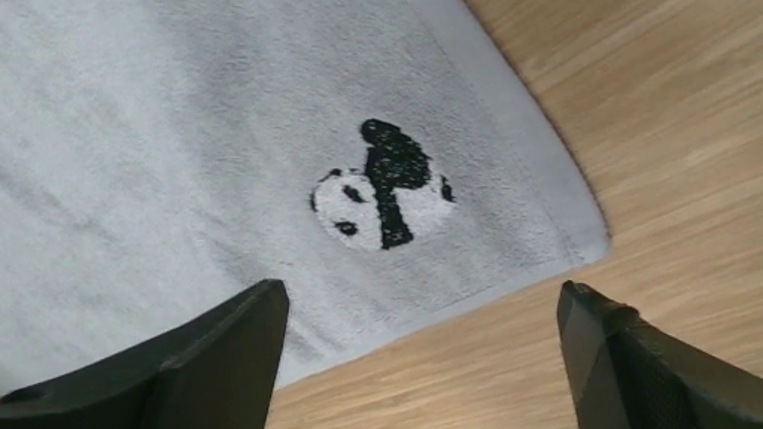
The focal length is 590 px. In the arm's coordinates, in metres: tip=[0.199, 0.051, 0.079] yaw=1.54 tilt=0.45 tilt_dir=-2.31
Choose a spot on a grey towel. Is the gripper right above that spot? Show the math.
Grey towel: at (225, 84)
Where the gripper would land: (495, 165)
Error right in the picture ≈ -0.109 m
Error up in the picture ≈ 0.016 m
Picture right, in the arm's axes = (cos(yaw), sin(yaw)) = (cos(1.54), sin(1.54)) = (0.031, 1.000)
Picture up, in the arm's axes = (-sin(yaw), cos(yaw)) = (-1.000, 0.031)
Move = error right × picture right + error up × picture up = -0.109 × (0.031, 1.000) + 0.016 × (-1.000, 0.031) = (-0.019, -0.109) m
Goal = tip + move = (0.199, 0.051) + (-0.019, -0.109) = (0.180, -0.058) m
Distance to move = √((-0.019)² + (-0.109)²) = 0.111 m
Lined up (within 0.02 m)? 0.111 ≥ 0.02, so no
